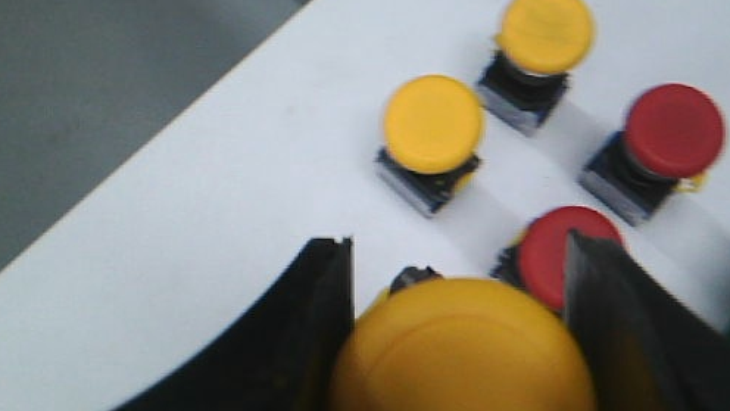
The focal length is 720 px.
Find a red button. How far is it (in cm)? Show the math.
Position in the image: (676, 131)
Edge pixels: (624, 131), (724, 131)
Size in pixels = 724 - 624 = 100 px
Physical size: about 3.7 cm
Depth = focal length * physical size / size in pixels = 720 * 3.7 / 100 = 26.6 cm
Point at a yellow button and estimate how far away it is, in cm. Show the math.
Position in the image: (433, 123)
Edge pixels: (383, 124), (482, 124)
Size in pixels = 482 - 383 = 99 px
Physical size: about 3.6 cm
Depth = focal length * physical size / size in pixels = 720 * 3.6 / 99 = 26.2 cm
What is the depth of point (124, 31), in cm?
115.6
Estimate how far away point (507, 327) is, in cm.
10.1
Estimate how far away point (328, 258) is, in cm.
11.3
